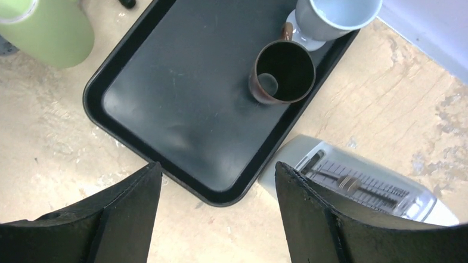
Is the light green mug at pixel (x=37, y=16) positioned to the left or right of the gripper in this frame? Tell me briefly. From what I can see, left.
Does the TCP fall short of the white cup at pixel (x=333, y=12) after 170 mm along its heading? Yes
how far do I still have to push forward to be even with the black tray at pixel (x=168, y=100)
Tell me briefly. 191 mm from the fingertips.
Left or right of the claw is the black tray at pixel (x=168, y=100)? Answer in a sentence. That's left.
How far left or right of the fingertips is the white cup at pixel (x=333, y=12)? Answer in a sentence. That's 145 mm to the right.
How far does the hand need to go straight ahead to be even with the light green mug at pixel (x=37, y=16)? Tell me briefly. 167 mm or so.
